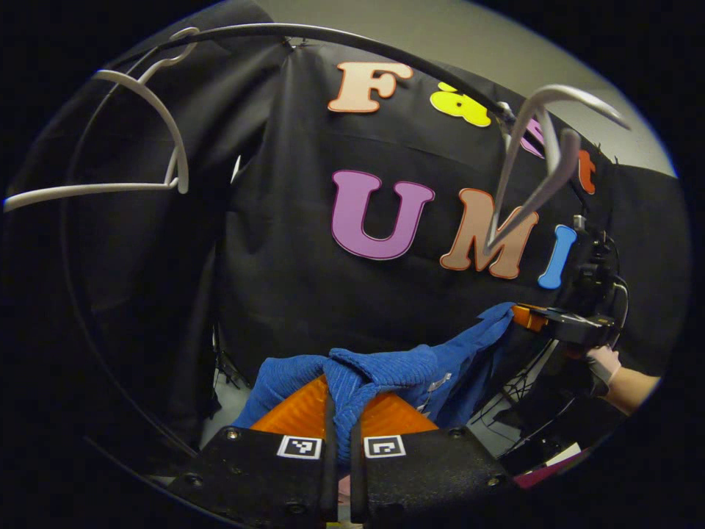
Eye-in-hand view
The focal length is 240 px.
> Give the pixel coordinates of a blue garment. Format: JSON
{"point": [388, 368]}
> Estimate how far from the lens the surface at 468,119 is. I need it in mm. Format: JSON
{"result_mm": 566}
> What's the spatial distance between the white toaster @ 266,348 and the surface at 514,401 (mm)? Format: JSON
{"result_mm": null}
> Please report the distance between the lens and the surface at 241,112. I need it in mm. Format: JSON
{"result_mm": 485}
